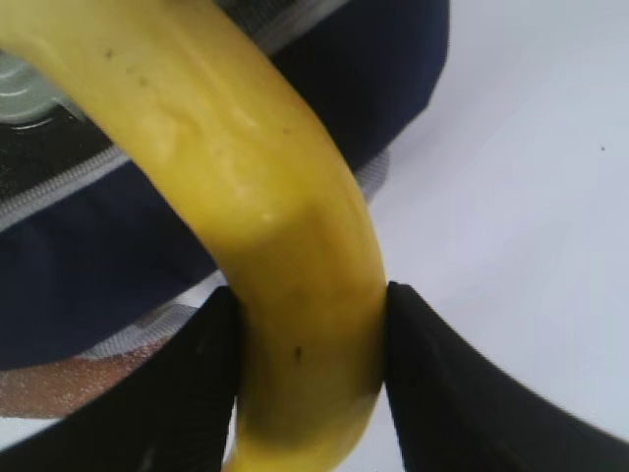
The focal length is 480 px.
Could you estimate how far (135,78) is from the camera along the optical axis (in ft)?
0.287

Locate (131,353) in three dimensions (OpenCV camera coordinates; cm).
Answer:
(-8.5, 6.2, 22.3)

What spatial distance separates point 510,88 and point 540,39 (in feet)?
0.120

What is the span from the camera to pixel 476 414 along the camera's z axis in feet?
0.223

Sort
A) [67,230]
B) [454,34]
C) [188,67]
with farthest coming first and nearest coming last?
[454,34], [67,230], [188,67]

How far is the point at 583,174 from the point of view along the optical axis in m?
0.329

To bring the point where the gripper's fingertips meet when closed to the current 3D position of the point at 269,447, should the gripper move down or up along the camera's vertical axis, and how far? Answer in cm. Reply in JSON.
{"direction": "down", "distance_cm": 2.6}

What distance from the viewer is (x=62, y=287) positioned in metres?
0.166

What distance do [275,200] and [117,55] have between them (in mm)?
38

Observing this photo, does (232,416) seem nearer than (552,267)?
Yes

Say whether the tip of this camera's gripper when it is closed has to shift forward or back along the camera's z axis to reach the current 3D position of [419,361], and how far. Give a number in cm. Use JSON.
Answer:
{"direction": "back", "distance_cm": 3.1}

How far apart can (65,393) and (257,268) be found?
0.539 ft

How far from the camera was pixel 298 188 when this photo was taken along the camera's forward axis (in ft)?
0.298

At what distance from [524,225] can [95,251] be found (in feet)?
0.868

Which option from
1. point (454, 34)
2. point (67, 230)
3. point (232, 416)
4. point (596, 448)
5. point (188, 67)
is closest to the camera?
point (596, 448)

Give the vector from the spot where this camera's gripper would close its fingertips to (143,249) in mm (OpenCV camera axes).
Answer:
(-60, -14, 51)

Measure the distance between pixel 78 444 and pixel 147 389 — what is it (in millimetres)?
15

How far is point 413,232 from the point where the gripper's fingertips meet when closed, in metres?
0.194

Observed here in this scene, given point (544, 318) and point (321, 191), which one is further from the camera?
point (544, 318)

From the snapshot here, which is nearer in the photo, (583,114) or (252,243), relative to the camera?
(252,243)

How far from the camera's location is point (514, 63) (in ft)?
1.009

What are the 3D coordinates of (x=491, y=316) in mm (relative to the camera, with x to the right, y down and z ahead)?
(117, 66, 326)

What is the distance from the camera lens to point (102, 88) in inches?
3.53

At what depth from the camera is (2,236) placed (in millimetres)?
160

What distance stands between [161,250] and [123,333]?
0.038 metres

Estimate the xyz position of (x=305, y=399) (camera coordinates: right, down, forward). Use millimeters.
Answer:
(-2, 38, 102)

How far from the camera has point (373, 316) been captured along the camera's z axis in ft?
0.341
